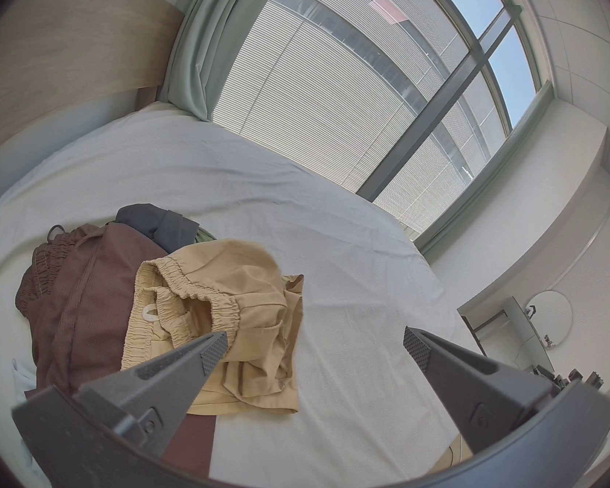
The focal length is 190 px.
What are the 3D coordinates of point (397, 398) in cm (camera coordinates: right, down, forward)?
(21.1, 36.4, 33.8)

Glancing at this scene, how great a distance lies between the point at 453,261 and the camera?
1.72 metres

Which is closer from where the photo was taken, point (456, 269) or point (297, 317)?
point (297, 317)

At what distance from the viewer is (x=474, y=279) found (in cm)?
149.3

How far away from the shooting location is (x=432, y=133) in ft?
3.83

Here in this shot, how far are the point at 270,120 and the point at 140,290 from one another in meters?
1.16

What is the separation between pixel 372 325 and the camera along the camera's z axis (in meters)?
0.47

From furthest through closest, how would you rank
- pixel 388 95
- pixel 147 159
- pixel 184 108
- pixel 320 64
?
1. pixel 388 95
2. pixel 320 64
3. pixel 184 108
4. pixel 147 159

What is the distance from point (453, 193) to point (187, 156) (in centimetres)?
226.1

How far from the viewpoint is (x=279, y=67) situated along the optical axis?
0.80 m

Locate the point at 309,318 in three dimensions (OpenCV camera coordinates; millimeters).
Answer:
(9, 158, 388)

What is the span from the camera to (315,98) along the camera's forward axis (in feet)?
3.20

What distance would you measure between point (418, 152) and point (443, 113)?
367 millimetres

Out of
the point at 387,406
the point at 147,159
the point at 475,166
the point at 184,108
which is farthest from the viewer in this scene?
the point at 475,166

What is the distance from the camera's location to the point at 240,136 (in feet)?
3.04

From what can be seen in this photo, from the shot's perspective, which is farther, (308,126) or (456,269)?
(456,269)

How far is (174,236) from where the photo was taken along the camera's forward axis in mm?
282

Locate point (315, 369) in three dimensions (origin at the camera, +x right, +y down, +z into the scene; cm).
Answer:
(1.7, 23.2, 31.3)

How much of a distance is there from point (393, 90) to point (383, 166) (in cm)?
59.1

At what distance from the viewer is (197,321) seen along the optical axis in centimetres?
21.0

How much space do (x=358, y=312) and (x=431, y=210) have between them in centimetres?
182.3

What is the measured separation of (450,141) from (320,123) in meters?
1.15

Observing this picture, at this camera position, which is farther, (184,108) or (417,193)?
(417,193)
